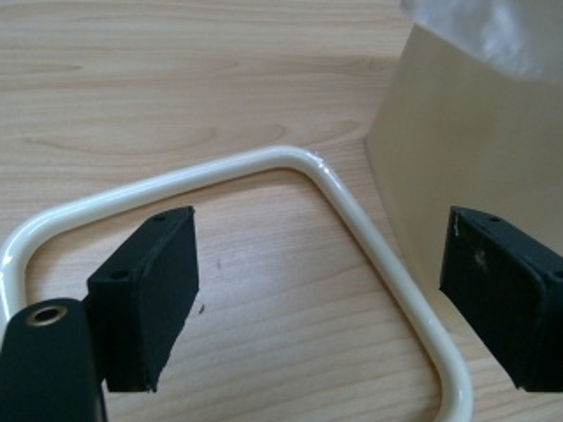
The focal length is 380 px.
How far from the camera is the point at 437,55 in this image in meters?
0.164

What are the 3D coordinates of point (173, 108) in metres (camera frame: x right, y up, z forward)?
(-0.064, 0.061, 0.227)

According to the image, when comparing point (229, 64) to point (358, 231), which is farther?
point (229, 64)

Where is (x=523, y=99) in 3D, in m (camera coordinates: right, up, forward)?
(0.078, 0.036, 0.122)

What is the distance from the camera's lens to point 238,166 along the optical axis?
20.0 centimetres

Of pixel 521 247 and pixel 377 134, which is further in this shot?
pixel 377 134

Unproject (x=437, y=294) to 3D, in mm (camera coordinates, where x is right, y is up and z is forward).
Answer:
(75, -40, 184)

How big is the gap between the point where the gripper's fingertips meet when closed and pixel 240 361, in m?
0.076

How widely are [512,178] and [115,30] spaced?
0.832 feet

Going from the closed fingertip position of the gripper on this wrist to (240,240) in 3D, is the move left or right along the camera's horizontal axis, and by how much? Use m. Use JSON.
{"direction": "left", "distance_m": 0.031}

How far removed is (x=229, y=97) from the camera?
24.1cm

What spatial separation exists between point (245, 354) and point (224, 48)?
0.205 metres

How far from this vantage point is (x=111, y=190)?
0.573ft

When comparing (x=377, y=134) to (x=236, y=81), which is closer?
(x=377, y=134)

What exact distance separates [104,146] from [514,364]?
0.201 meters

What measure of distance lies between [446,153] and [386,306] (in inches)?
3.01

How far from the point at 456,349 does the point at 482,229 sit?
0.336 feet

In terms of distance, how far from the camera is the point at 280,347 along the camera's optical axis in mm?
165

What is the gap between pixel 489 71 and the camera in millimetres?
135

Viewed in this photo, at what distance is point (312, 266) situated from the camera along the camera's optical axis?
18.8 cm

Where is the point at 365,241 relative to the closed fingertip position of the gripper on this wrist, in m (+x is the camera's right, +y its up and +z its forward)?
(0.032, -0.008, 0.081)

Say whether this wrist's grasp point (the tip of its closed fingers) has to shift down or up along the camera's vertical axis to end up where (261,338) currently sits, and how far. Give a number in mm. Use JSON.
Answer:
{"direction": "down", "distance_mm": 48}

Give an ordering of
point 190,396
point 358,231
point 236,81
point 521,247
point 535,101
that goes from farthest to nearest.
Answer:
1. point 236,81
2. point 358,231
3. point 190,396
4. point 535,101
5. point 521,247

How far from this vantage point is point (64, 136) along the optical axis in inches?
7.96

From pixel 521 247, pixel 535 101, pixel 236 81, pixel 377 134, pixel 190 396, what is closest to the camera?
pixel 521 247

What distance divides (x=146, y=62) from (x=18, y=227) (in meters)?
0.137

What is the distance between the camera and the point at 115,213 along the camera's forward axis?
0.178m
